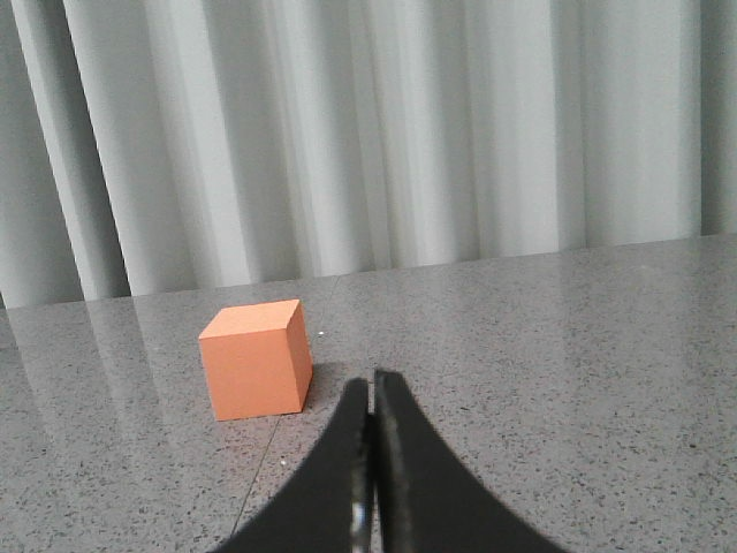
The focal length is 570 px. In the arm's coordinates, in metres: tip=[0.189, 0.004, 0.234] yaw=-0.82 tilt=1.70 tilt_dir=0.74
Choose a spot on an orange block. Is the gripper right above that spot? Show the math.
Orange block: at (257, 358)
Going straight down, the gripper lands: below the picture
Error right in the picture ≈ -0.088 m
Error up in the picture ≈ 0.250 m
Picture right, in the arm's axes = (cos(yaw), sin(yaw)) = (cos(-0.82), sin(-0.82)) = (0.682, -0.731)
Picture up, in the arm's axes = (-sin(yaw), cos(yaw)) = (0.731, 0.682)
Move = error right × picture right + error up × picture up = -0.088 × (0.682, -0.731) + 0.250 × (0.731, 0.682) = (0.123, 0.235) m
Target = tip + move = (0.189, 0.004) + (0.123, 0.235) = (0.312, 0.239) m
Length of the move = √(0.123² + 0.235²) = 0.265 m
Lined up (within 0.02 m)? 0.265 ≥ 0.02, so no
